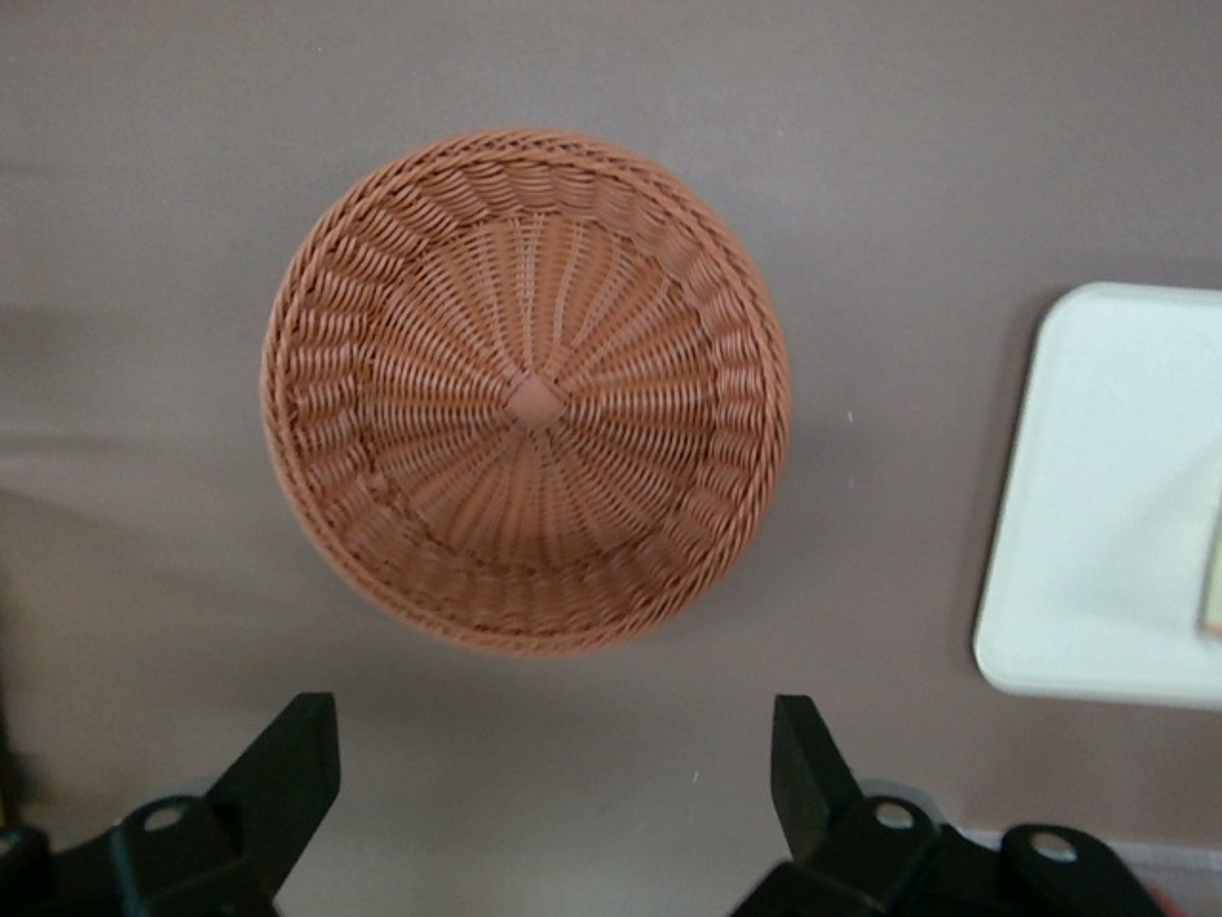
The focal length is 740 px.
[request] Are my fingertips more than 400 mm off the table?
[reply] nope
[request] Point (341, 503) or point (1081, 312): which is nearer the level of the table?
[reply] point (1081, 312)
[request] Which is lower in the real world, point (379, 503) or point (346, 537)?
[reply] point (379, 503)
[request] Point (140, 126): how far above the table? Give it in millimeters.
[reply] 0 mm
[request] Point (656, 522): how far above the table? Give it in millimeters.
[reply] 16 mm
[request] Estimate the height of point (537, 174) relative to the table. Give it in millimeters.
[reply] 42 mm
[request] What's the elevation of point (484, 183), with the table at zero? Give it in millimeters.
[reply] 37 mm
